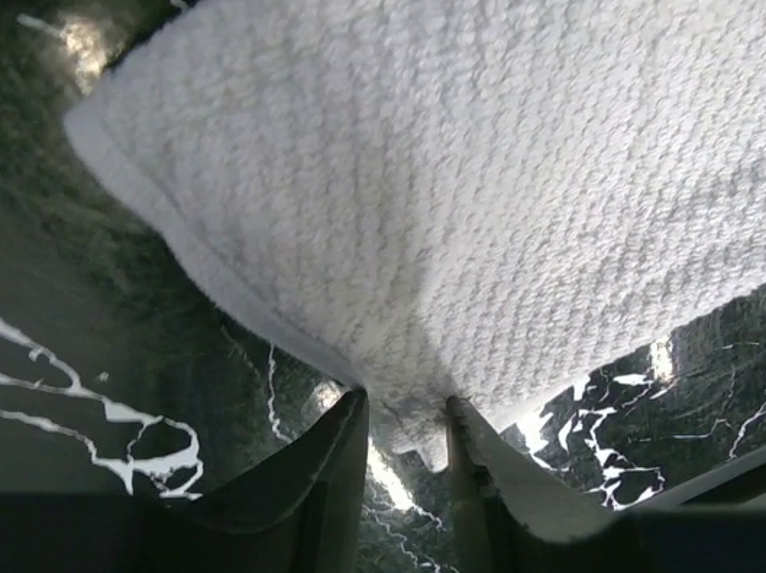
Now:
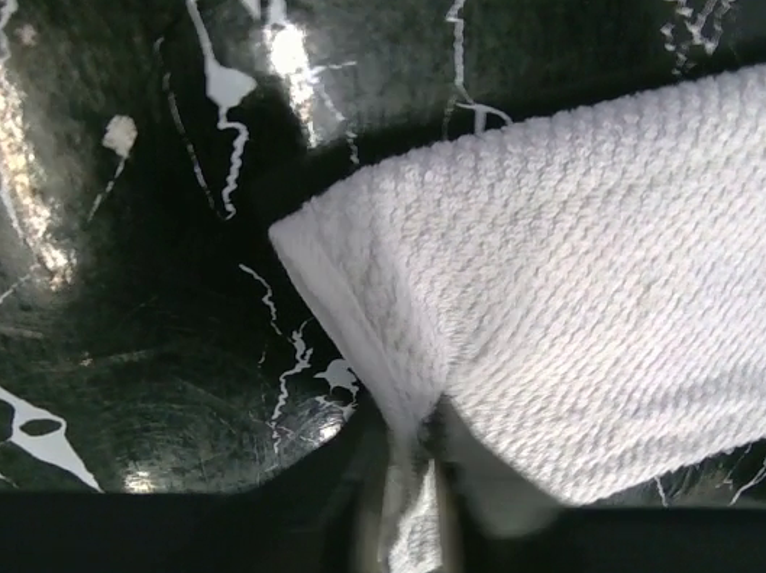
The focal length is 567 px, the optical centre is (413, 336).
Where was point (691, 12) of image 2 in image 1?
out of view
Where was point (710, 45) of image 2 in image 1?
out of view
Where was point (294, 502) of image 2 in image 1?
on the gripper
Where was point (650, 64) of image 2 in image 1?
out of view
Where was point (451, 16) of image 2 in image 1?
out of view
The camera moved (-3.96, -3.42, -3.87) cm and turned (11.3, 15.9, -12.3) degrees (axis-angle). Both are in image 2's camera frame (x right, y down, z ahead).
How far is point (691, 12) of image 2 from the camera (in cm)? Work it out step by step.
Same point in image 1: out of view, so can't triangulate
Estimated depth ≈ 12.7 cm
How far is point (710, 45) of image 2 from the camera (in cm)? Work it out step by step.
Same point in image 1: out of view, so can't triangulate
Estimated depth ≈ 13.3 cm
